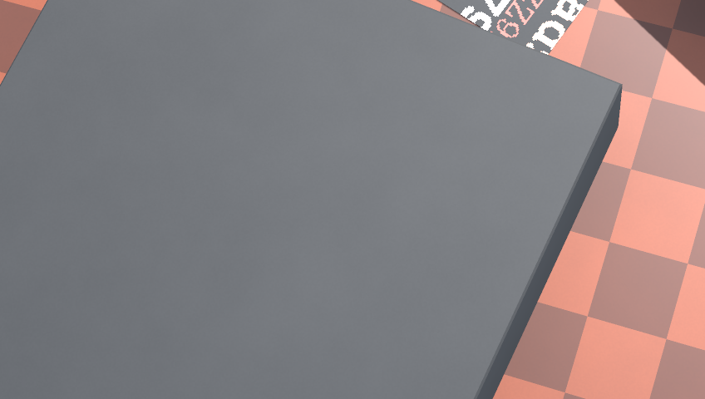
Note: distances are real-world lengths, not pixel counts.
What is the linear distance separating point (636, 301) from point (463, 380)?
3.31 inches

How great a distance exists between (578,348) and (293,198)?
0.382 feet

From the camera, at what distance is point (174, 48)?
0.593 meters

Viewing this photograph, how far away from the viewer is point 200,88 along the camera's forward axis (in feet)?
1.927

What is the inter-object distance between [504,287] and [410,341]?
0.036 meters

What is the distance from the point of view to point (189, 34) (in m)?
0.594

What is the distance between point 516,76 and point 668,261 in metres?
0.089

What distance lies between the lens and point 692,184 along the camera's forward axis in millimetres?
603

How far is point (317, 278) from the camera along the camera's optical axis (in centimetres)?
56.2

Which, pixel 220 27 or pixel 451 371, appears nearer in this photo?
pixel 451 371

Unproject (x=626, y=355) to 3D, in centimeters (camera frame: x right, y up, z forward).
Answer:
(9.8, -5.6, 58.8)

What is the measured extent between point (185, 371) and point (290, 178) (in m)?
0.076

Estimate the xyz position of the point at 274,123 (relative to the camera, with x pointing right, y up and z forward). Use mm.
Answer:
(-27, 27, 580)

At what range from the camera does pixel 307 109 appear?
0.580m

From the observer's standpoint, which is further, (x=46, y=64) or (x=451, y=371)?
(x=46, y=64)

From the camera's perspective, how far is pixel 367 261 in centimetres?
56.1

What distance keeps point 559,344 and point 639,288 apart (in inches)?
1.39

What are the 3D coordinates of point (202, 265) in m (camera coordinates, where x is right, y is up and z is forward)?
(-0.052, -0.023, 0.568)

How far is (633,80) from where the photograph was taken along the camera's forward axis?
0.618m

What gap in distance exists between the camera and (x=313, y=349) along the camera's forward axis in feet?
1.820
